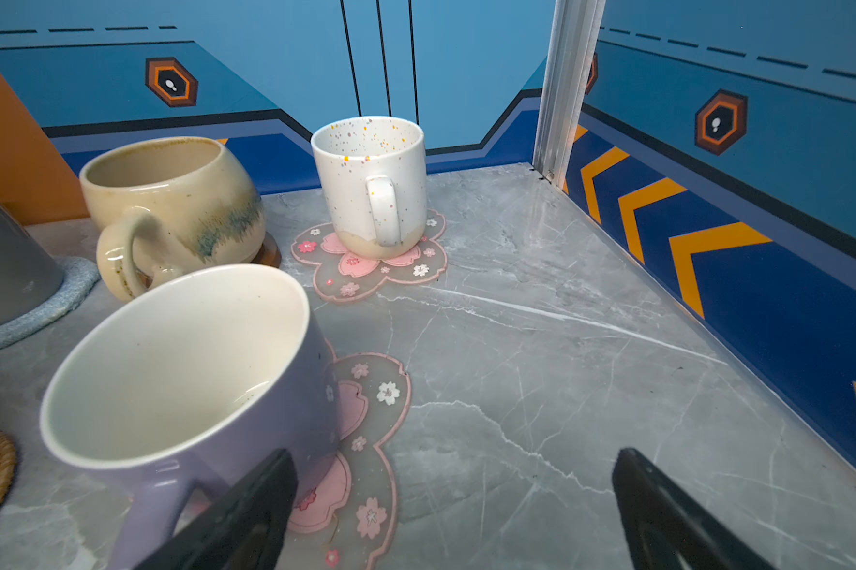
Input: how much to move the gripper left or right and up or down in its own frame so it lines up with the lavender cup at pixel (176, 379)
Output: left 14.1 centimetres, then down 2.6 centimetres
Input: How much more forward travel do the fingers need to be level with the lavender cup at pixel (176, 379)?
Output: 6.2 centimetres
